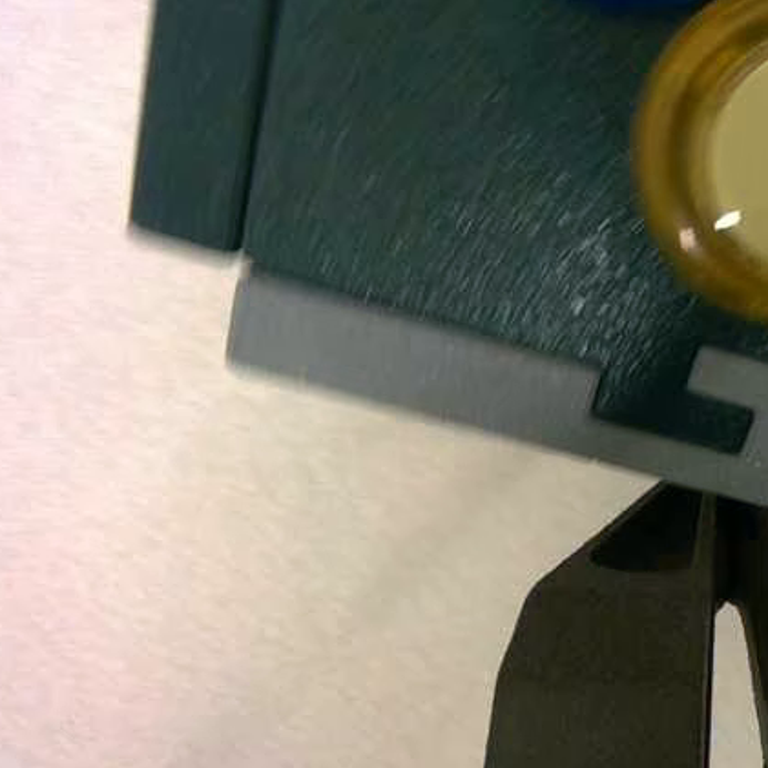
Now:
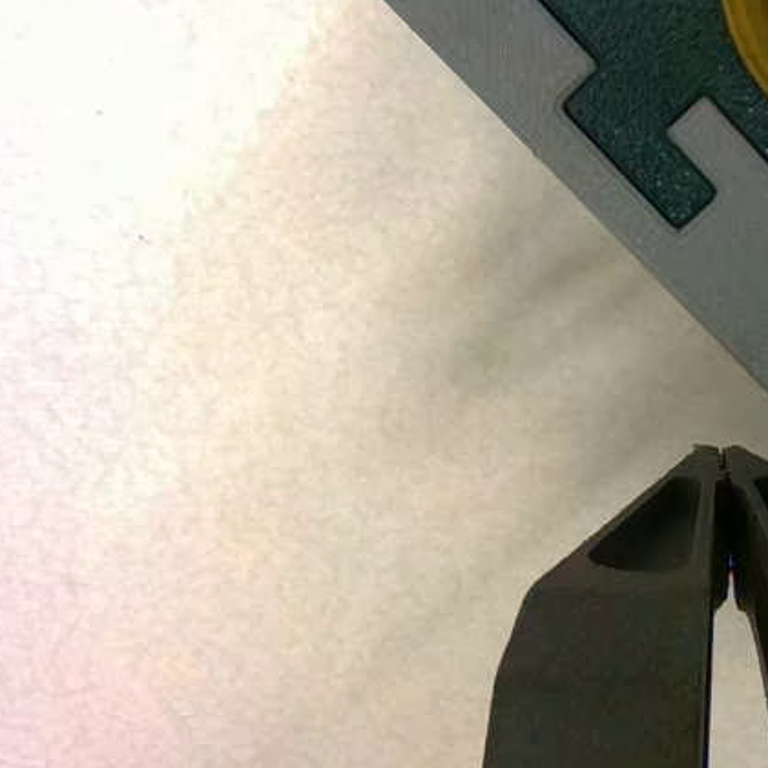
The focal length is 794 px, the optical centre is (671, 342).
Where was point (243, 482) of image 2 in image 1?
[74, 392]
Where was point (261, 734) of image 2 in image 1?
[128, 654]
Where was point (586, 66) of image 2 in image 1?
moved
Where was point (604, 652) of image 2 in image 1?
on the gripper
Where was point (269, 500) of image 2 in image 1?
[103, 410]
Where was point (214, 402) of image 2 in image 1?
[31, 308]
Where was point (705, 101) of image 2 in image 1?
moved
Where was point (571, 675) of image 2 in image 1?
on the gripper
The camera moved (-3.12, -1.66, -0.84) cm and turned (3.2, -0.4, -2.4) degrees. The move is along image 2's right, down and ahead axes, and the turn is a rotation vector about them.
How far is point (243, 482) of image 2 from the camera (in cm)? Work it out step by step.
In image 1: (74, 392)
Lens distortion: too large to triangulate
Estimated depth ≈ 17.5 cm
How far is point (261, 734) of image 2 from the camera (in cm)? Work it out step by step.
In image 1: (128, 654)
Lens distortion: small
Without the rotation = (128, 654) rotated by (-3.2, 0.4, 2.4) degrees = (110, 681)
Disparity in x = 110 − 261 = -151 px
Pixels from centre = 110 − 671 = -561 px
Depth = (focal length × move right − pixels from centre × move ahead) ÷ disparity = (794 × (-3.12) − (-561) × (-0.84)) ÷ (-151) = (-2477.28 − 471.24) ÷ (-151) = -2948.52 ÷ (-151) = 19.5 cm
